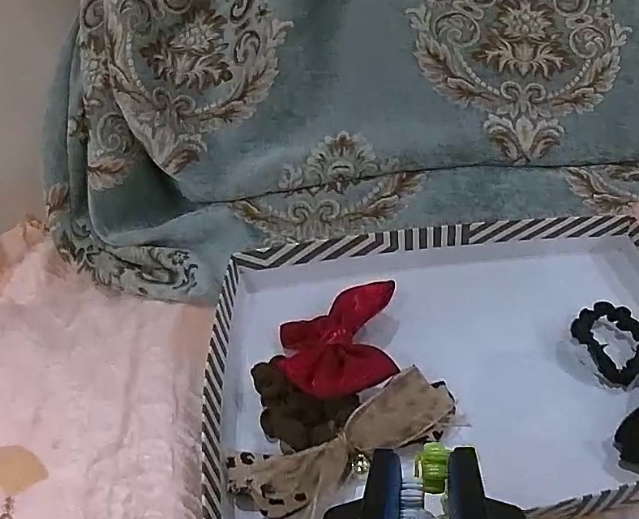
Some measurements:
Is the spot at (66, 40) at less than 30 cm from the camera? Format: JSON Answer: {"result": false}
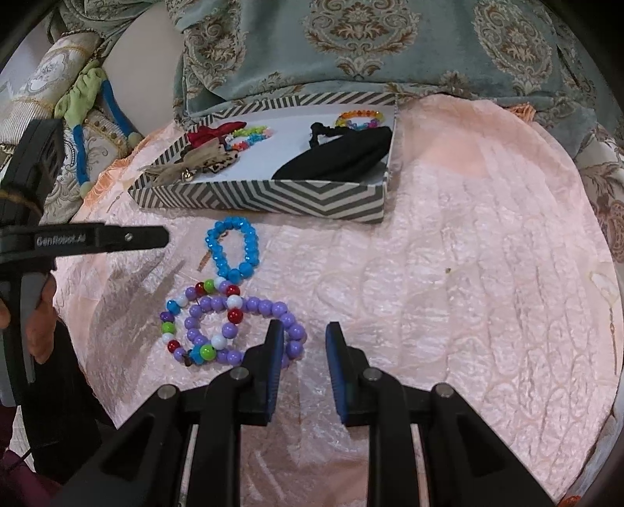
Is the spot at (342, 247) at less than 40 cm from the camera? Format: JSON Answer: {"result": true}
